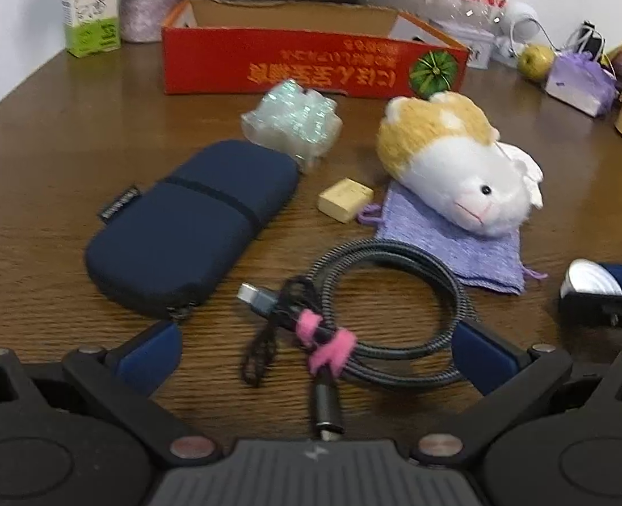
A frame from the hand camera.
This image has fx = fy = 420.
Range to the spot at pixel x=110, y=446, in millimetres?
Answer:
57
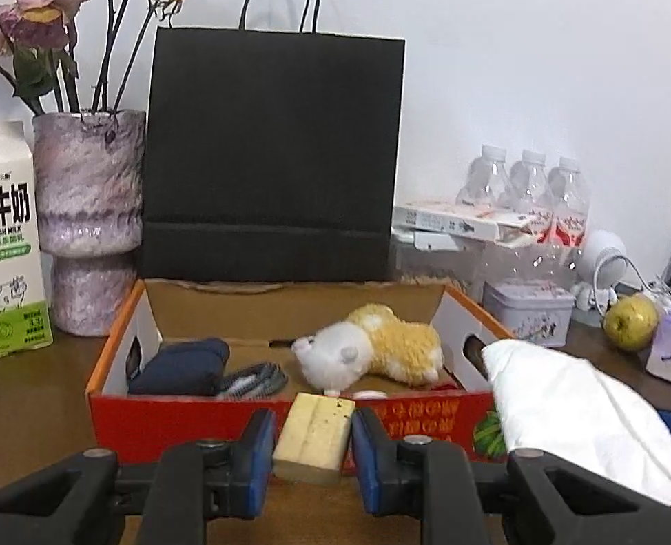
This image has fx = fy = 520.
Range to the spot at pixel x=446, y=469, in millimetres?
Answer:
91
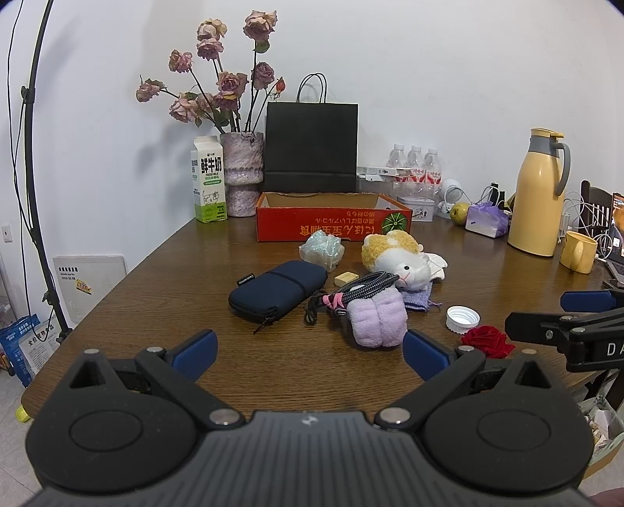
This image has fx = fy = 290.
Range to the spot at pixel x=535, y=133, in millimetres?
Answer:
502
